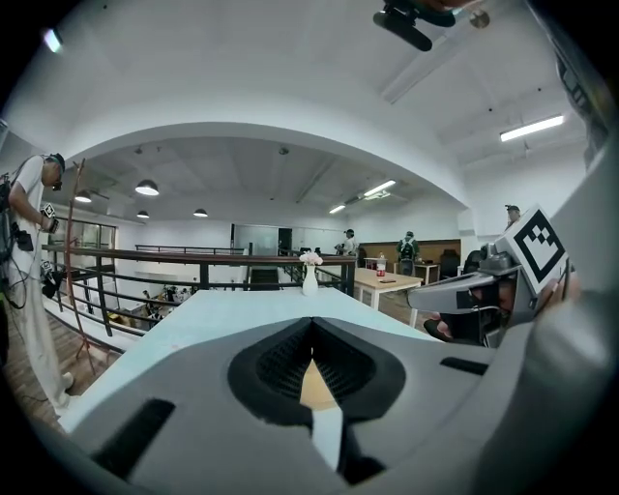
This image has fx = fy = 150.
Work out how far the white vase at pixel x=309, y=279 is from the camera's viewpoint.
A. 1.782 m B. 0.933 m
B
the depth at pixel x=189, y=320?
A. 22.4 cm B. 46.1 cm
B
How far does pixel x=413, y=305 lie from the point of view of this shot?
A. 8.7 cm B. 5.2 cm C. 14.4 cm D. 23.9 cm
C
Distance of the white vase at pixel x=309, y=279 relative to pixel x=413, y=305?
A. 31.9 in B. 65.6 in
A
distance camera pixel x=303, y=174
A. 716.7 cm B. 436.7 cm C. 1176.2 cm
B
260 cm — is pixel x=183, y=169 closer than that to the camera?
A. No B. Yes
A
